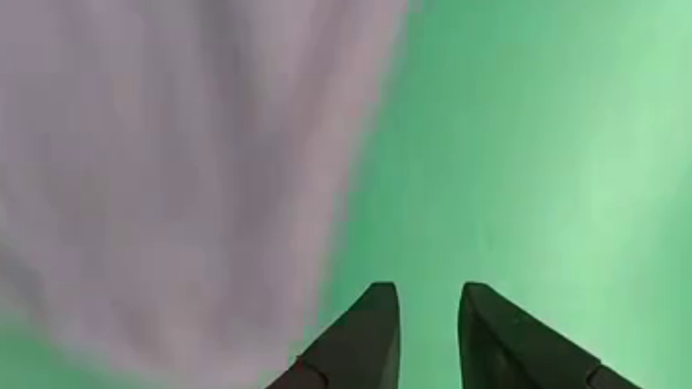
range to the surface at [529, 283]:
18.3 cm
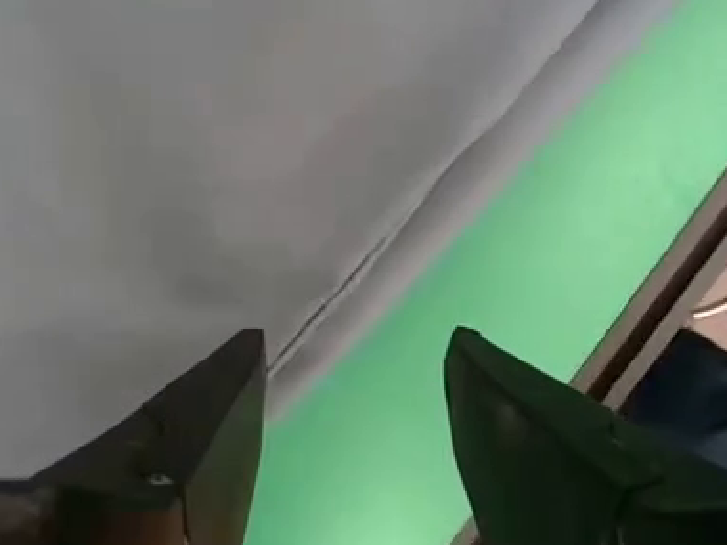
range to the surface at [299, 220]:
13.1 cm
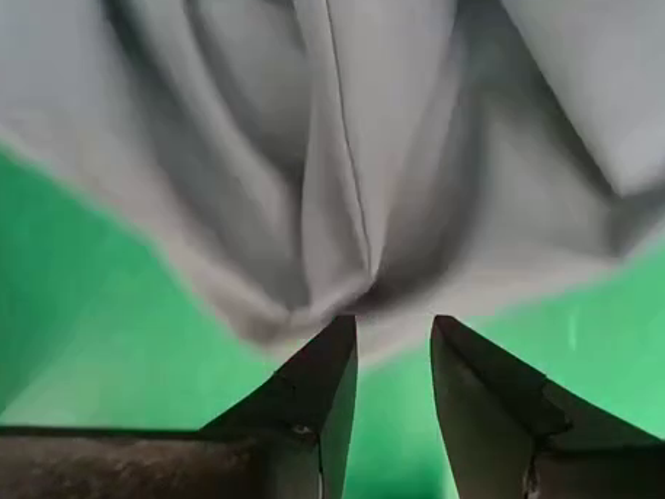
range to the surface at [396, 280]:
17.1 cm
